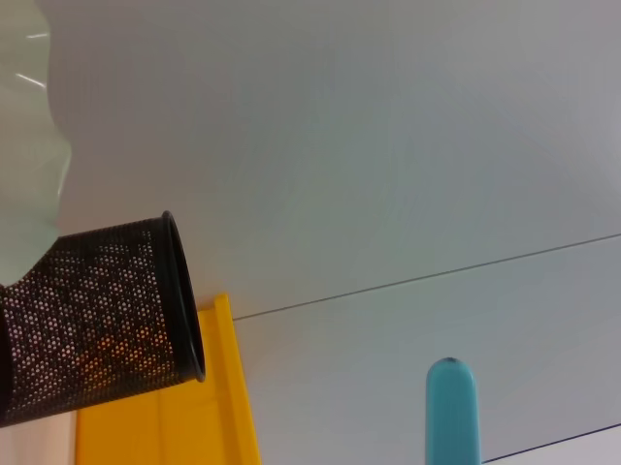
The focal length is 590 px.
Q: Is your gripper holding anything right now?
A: Nothing that you can see
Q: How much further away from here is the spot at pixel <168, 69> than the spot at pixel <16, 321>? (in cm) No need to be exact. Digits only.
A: 11
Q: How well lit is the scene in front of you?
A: The lighting is rather dim and soft, but the main objects are still easy to see.
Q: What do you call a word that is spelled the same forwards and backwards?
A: A palindrome
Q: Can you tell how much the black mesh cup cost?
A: No, the price of the mesh cup can't be told from the photo.
